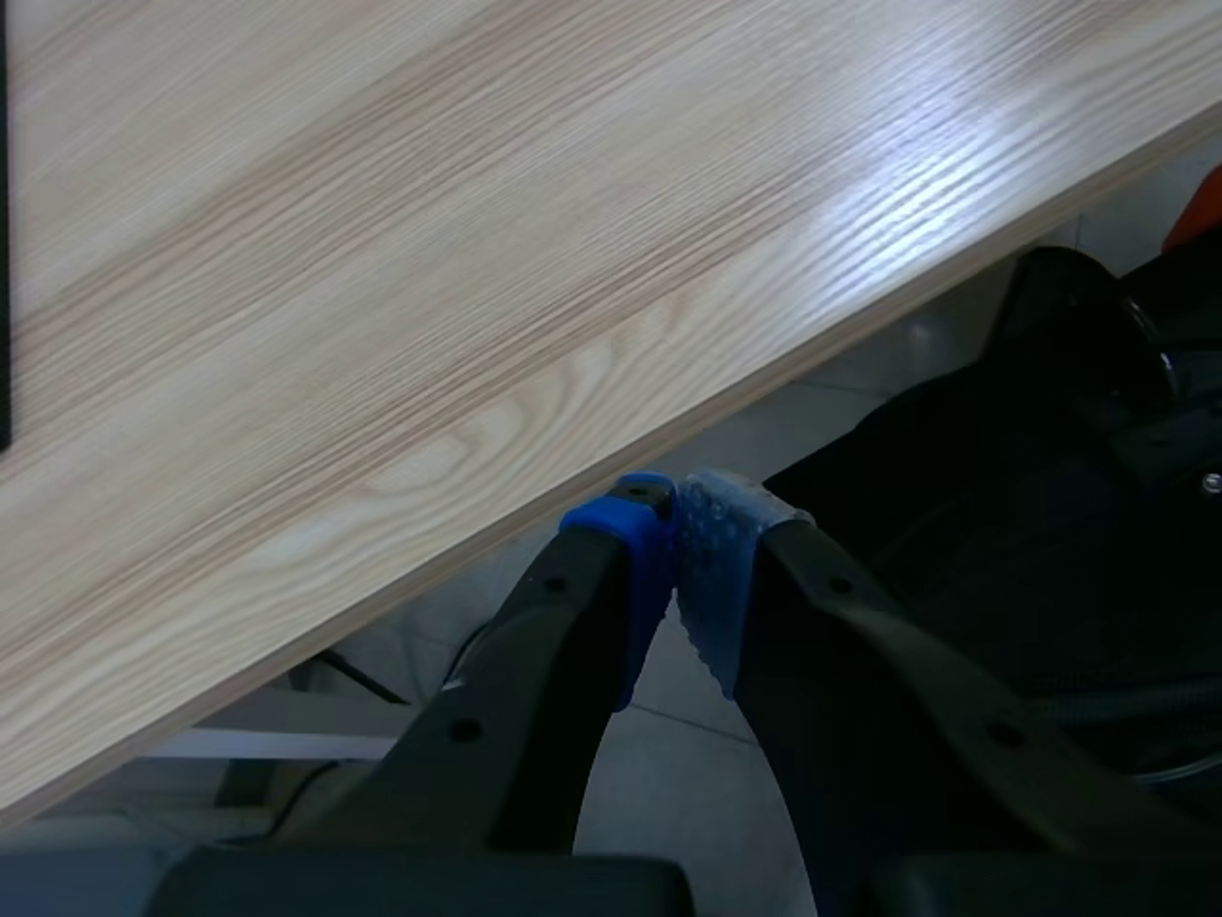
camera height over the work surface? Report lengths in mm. 189
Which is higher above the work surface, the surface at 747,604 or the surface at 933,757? surface at 933,757
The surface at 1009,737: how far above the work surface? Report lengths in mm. 113
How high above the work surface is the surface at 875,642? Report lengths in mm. 108
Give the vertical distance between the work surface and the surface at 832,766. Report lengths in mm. 98
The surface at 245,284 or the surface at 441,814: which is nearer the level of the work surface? surface at 245,284
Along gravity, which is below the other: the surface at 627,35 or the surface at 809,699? surface at 627,35
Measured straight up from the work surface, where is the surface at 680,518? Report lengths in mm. 76
